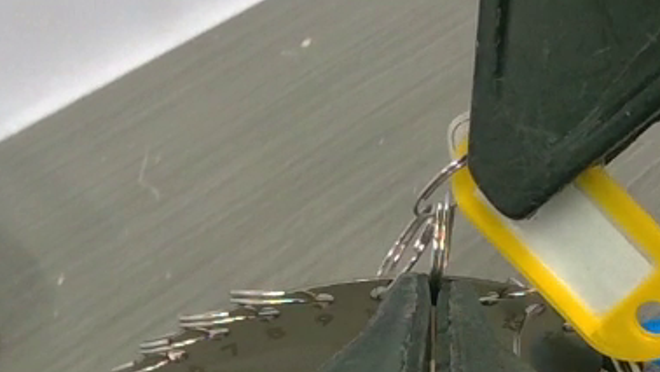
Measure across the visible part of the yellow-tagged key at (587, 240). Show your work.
Actual span ≈ 2.1 cm
Endpoints: (539, 290), (631, 197)
Span in the image = sqrt((631 - 539)^2 + (290 - 197)^2) = 131 px
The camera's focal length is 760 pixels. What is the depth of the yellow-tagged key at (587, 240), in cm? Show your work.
Depth = focal length * actual span / span in the image = 760 * 2.1 / 131 = 12.2 cm
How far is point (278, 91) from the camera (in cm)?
56.4
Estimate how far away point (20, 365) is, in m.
0.416
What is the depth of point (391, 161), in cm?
47.5
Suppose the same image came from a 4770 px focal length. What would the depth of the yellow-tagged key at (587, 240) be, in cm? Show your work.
Depth = focal length * actual span / span in the image = 4770 * 2.1 / 131 = 76.5 cm
